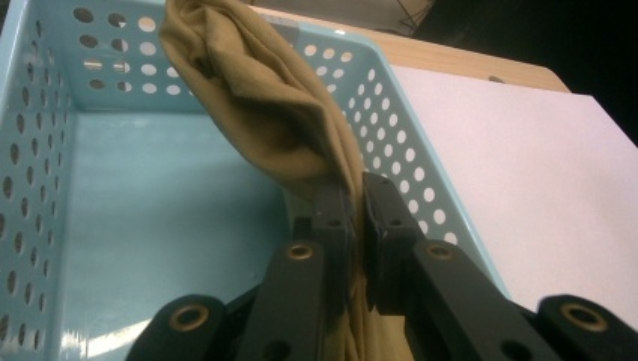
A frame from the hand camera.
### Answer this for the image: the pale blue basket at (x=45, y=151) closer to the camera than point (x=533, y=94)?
Yes

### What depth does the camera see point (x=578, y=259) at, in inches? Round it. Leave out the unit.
14

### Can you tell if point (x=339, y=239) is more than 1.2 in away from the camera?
Yes

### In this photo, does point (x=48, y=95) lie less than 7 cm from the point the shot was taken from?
No

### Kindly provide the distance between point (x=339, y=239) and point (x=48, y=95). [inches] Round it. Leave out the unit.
7

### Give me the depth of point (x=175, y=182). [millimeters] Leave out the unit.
216

